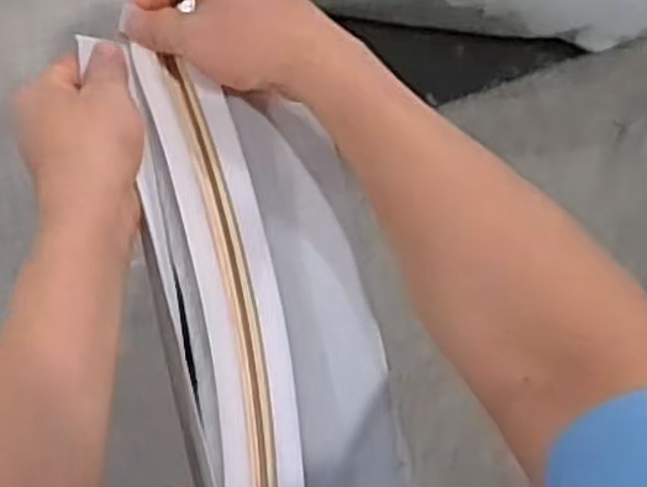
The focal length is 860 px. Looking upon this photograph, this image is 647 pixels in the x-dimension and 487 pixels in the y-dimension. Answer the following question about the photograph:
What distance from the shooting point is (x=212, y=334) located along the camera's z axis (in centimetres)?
50.6

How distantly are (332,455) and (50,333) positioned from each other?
189 mm

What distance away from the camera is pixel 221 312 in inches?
20.03

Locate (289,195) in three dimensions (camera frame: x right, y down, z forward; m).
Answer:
(-0.022, -0.029, 0.544)

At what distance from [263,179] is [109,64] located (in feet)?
0.383

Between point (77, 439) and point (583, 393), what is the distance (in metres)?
0.249

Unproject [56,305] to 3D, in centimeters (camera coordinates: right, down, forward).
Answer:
(-13.6, 3.2, 42.3)

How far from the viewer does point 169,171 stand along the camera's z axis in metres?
0.530

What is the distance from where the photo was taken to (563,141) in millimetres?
1571

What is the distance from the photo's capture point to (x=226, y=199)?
527 mm

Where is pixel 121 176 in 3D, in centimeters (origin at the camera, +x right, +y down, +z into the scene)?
(-11.0, -3.6, 46.3)

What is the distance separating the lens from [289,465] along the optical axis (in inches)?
19.13

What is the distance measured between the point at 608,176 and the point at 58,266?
129.7 cm

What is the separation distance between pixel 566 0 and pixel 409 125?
3.221ft

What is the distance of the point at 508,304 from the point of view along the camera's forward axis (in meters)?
0.434

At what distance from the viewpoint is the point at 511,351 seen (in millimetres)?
432

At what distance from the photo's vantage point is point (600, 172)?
1.560m
